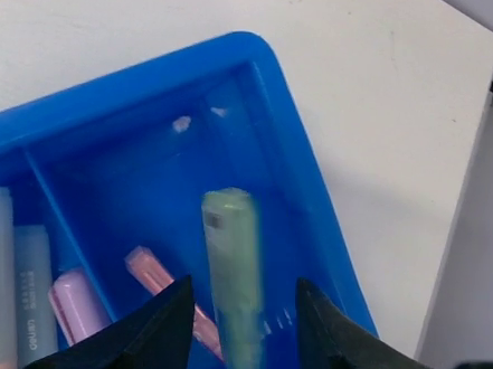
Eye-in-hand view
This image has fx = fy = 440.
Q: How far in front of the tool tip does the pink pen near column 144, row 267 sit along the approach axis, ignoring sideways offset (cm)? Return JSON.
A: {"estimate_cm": 4.1}
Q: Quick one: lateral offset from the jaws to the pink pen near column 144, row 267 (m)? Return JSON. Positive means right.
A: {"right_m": -0.050}
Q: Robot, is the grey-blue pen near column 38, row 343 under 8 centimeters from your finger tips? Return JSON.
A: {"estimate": false}
